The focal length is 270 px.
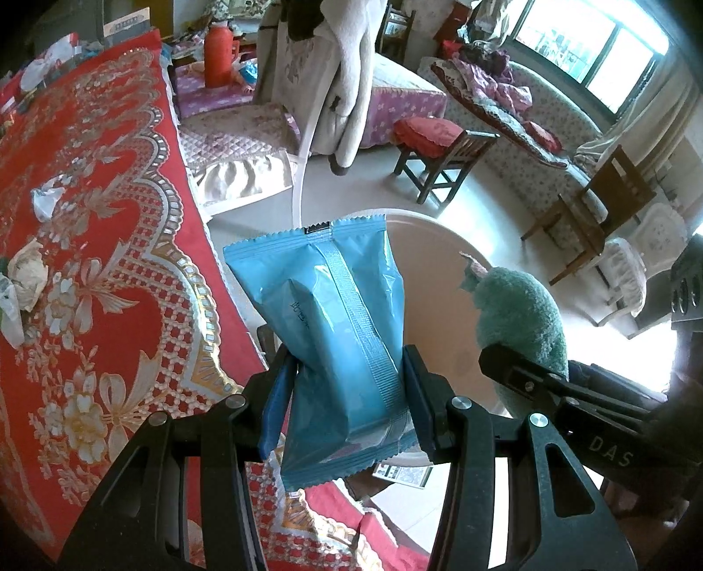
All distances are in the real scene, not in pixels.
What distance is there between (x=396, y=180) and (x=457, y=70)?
1.401 meters

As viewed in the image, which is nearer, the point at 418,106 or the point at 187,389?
the point at 187,389

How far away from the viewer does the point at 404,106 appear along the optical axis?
1.254 m

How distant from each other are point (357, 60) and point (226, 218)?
34.11 inches

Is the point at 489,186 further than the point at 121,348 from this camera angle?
Yes

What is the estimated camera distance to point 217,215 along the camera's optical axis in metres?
1.056

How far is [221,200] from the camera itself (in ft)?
2.003

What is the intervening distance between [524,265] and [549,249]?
404 mm

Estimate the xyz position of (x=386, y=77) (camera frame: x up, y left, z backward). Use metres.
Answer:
(1.205, -0.223, -1.204)

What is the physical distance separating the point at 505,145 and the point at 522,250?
82.8 cm

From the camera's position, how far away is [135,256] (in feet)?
0.518

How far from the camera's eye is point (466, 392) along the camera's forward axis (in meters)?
0.303

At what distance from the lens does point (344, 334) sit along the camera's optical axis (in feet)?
0.325

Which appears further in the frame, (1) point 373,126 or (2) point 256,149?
(1) point 373,126

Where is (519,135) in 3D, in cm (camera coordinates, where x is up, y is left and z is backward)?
(106.6, -121.1, -140.7)

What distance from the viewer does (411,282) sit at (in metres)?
0.378

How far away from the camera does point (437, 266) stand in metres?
0.335
